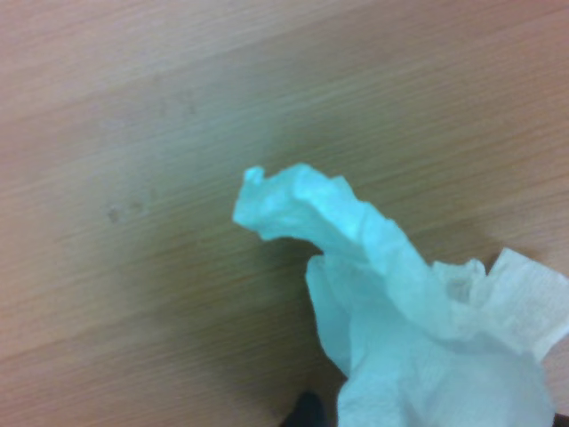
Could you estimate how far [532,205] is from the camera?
144mm

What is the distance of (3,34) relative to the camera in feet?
0.456

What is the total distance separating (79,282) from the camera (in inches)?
5.68

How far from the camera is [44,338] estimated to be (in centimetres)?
14.5

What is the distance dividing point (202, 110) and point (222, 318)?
0.056 meters

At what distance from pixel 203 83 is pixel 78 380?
0.286ft

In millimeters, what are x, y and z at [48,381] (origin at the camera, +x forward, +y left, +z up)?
(147, 66, -45)

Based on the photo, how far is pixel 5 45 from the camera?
0.139 m

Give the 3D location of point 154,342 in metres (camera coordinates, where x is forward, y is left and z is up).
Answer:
(0.146, 0.038, -0.034)

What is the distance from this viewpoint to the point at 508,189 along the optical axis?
0.470ft

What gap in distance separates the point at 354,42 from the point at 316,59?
11 mm

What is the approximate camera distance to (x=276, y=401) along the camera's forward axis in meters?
0.148

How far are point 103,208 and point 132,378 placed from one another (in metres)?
0.047

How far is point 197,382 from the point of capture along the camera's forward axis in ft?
0.483

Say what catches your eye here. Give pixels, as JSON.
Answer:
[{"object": "tissue", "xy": [418, 330]}]
